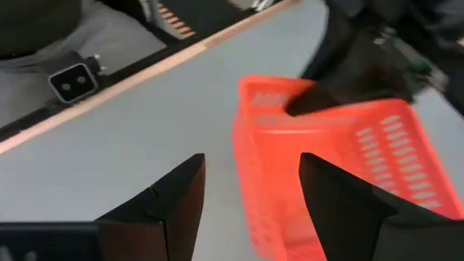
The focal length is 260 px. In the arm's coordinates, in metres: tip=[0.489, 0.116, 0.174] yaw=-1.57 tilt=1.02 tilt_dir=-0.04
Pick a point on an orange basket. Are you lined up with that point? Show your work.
Orange basket: at (366, 136)
Spot straight below the gripper: (225, 256)
Offset right in the picture ≈ 0.130 m
Offset up in the picture ≈ 0.091 m
Picture right, in the arm's axes = (cos(yaw), sin(yaw)) = (cos(-1.57), sin(-1.57)) = (0.001, -1.000)
Picture up, in the arm's axes = (-sin(yaw), cos(yaw)) = (1.000, 0.001)
Move = offset right * picture right + offset up * picture up = 0.130 * (0.001, -1.000) + 0.091 * (1.000, 0.001) = (0.091, -0.130) m
New position = tip + move = (0.489, 0.116) + (0.091, -0.130) = (0.580, -0.014) m
Distance to move = sqrt(0.091^2 + (-0.130)^2) = 0.159 m
Lined up (within 0.02 m)? 0.159 >= 0.02, so no
